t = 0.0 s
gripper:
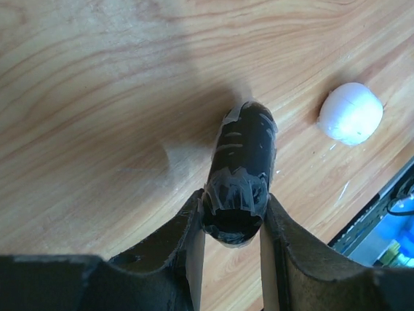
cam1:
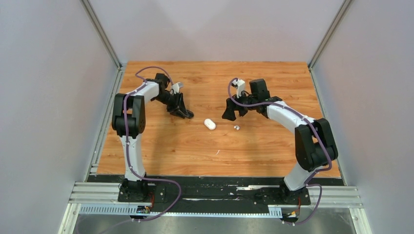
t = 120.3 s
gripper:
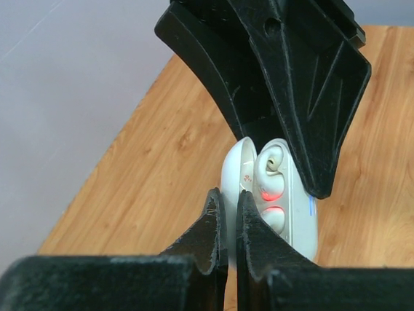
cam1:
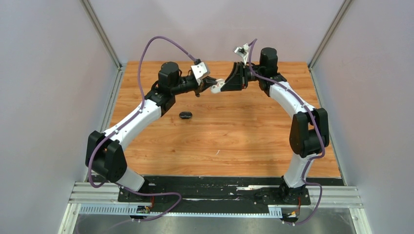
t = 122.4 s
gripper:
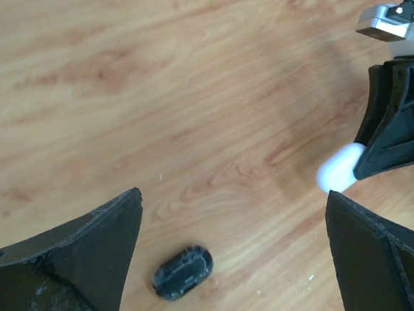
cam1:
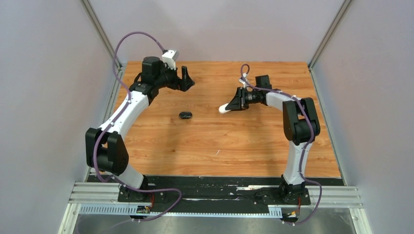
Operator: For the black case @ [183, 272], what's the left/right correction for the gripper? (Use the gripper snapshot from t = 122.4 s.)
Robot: Relative to the jaws, the side-to-side position of the black case @ [183, 272] is 5.3 cm to the left.
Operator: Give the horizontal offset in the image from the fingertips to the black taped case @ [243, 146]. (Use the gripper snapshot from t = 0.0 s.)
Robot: Seen from the wrist camera, the black taped case @ [243, 146] is offset from the fingertips by 0.4 cm to the right.
